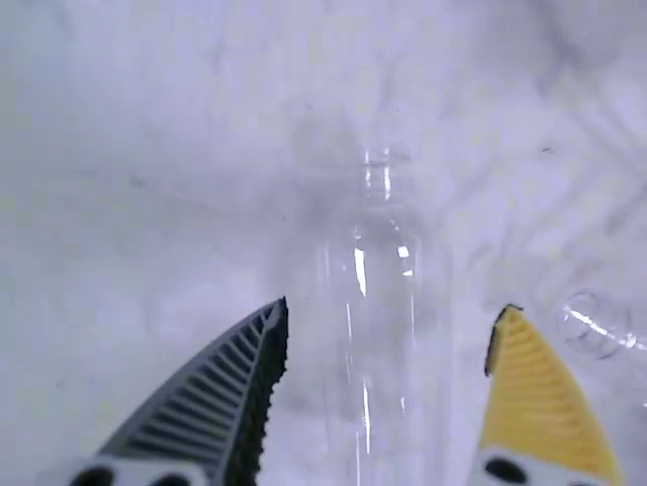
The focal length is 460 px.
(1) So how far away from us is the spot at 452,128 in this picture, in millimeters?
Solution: 149 mm.
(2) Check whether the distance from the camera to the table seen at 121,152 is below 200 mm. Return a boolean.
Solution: True
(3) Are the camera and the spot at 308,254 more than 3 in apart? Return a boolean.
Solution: True
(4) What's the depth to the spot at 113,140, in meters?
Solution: 0.150 m.
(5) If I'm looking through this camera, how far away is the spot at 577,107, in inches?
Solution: 5.8 in.
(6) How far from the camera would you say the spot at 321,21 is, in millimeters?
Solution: 142 mm.
